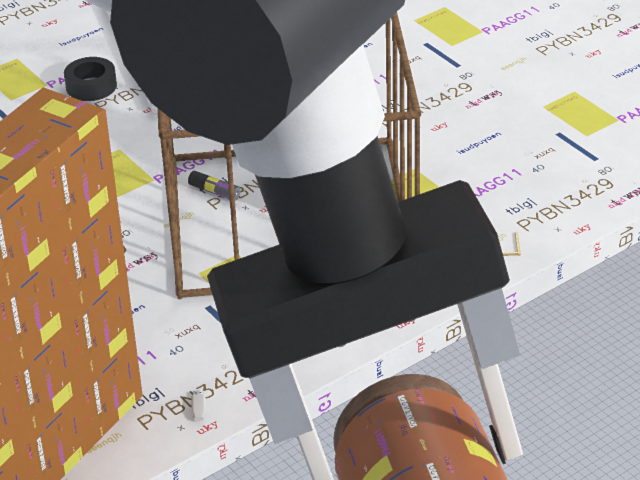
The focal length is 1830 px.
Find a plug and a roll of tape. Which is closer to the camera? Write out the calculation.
Plug: pixel (198, 405), depth ≈ 146.5 cm
Roll of tape: pixel (92, 86), depth ≈ 180.2 cm
Depths: 146.5 < 180.2
Answer: plug
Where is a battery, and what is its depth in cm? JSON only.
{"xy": [212, 184], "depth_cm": 168.0}
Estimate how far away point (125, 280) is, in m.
1.403
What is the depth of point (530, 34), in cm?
188.0
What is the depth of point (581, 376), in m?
2.761
